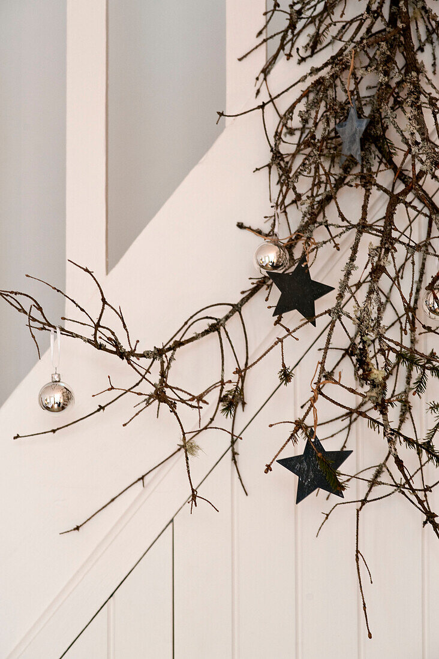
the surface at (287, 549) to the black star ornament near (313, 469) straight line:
15.5cm
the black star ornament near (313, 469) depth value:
92.7cm
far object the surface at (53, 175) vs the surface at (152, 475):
the surface at (53, 175)
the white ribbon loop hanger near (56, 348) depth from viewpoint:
102.5cm
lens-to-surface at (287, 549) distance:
103.0cm
